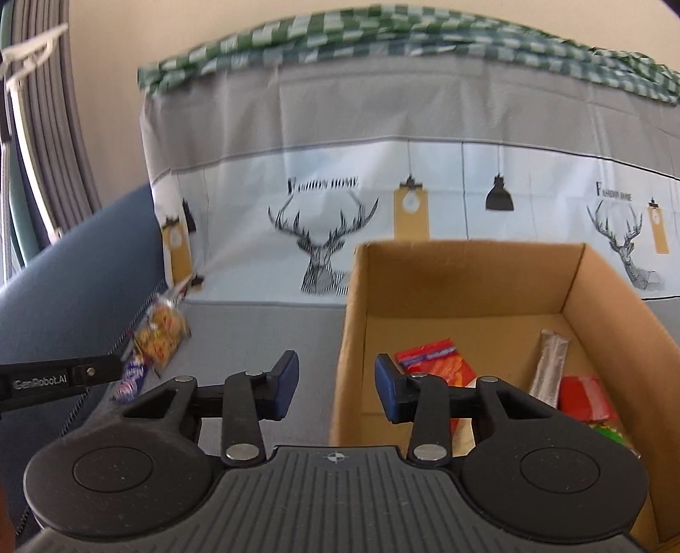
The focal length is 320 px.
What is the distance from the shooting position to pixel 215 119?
19.63 inches

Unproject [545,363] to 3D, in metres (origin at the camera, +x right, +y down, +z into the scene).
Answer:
(0.210, 0.078, 0.263)

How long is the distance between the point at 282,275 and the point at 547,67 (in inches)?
25.86

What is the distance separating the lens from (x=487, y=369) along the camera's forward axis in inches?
11.64

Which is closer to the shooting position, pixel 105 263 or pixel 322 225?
pixel 105 263

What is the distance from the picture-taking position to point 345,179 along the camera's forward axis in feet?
1.691

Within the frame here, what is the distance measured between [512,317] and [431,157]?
0.305 metres

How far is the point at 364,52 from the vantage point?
0.439 meters

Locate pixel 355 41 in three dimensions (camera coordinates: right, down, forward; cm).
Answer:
(3.2, -41.7, 42.8)

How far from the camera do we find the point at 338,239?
21.03 inches

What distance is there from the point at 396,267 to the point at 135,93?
0.831m

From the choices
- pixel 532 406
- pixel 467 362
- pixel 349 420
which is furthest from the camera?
pixel 467 362

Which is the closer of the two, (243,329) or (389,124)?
(243,329)

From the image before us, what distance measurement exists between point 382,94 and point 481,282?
36.5cm

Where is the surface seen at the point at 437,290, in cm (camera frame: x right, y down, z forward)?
(11.3, 0.6, 34.5)

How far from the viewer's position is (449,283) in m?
0.337

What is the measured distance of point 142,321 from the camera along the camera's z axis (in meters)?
0.420

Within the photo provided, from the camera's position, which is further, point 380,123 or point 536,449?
point 380,123

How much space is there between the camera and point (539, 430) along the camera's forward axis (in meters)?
0.057

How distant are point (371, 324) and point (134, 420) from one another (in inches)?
12.56

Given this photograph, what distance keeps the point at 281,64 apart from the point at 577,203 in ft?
1.996

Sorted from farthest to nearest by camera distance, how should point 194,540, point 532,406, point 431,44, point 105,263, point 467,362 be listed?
point 431,44 > point 105,263 > point 467,362 > point 532,406 > point 194,540

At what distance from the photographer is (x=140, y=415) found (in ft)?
0.226
